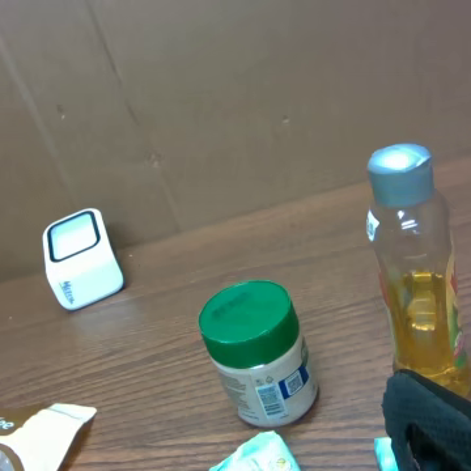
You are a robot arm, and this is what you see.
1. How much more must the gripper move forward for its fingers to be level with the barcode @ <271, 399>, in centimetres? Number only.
13.7
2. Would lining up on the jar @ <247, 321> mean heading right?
Yes.
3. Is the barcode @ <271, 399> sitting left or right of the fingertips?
right
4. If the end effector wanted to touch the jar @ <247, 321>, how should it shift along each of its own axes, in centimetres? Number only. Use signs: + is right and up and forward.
[4.2, -9.5, 15.6]
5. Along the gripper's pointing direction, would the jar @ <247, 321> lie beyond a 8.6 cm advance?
Yes.
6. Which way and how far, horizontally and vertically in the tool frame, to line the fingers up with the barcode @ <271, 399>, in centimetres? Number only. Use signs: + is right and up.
[5.8, -14.4]
